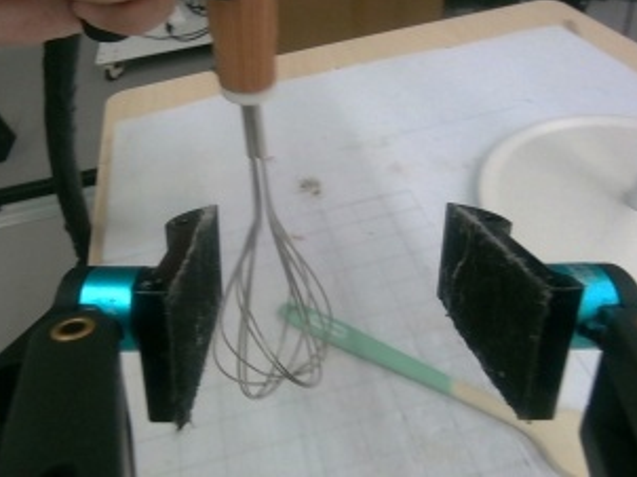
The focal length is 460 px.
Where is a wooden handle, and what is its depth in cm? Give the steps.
Pixel: (243, 15)
Edges: (212, 35), (277, 30)
Apparent size = √((277 − 212)² + (35 − 30)²) = 65 px
Real size ≈ 1.5 cm
Distance from the camera = focal length × real size ÷ apparent size = 460 × 1.5 ÷ 65 = 10.6 cm
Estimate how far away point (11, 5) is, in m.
0.18
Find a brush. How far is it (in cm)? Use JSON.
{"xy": [553, 435], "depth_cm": 21.9}
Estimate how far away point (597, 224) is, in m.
0.30
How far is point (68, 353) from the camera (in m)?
0.06
